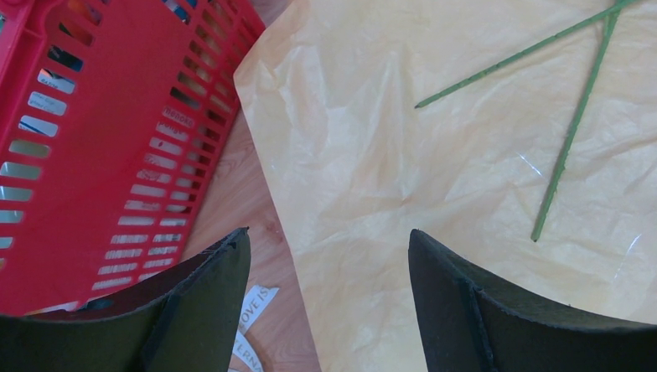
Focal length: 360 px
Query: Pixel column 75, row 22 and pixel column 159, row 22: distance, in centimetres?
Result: About 6.6 centimetres apart.
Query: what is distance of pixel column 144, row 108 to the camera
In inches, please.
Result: Around 11.7 inches.
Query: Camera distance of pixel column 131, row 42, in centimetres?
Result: About 26.7 centimetres from the camera.
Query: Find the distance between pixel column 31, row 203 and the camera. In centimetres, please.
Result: 24.1 centimetres or so.
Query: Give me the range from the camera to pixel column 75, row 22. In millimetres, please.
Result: Approximately 228 millimetres.
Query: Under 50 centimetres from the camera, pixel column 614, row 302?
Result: yes
